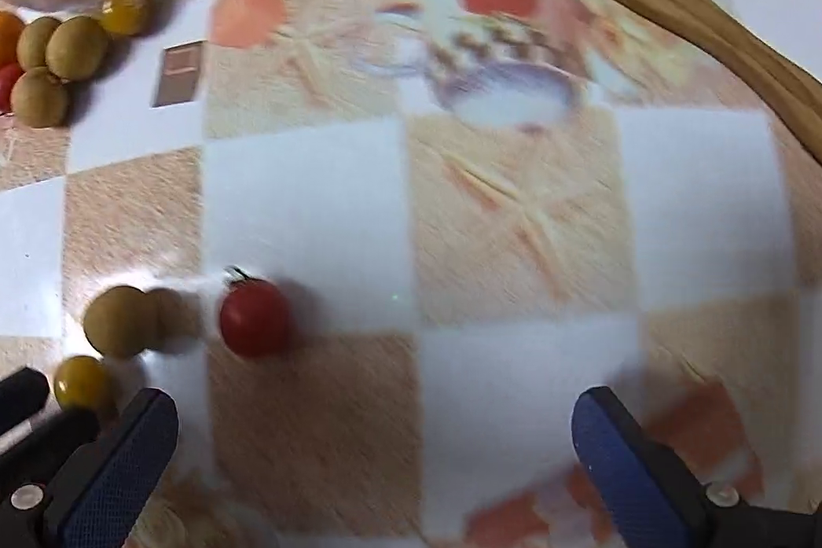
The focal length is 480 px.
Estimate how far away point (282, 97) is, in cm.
17.1
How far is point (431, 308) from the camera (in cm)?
15.4
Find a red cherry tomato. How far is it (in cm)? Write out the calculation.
Location: (256, 321)
Edge pixels: (255, 278), (255, 357)
Apparent size = 357 - 278 = 79 px
Actual size: about 2.5 cm
Distance from the camera = focal length * actual size / apparent size = 480 * 2.5 / 79 = 15.2 cm
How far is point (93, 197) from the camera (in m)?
0.18
